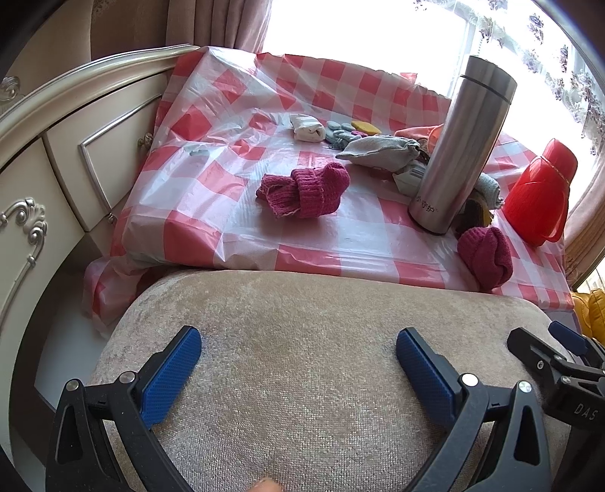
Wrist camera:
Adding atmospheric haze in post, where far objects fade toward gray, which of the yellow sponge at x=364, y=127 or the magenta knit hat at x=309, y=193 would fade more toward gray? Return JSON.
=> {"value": "the yellow sponge"}
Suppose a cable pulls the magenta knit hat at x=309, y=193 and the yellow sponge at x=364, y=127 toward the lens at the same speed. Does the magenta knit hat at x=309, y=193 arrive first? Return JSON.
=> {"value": "yes"}
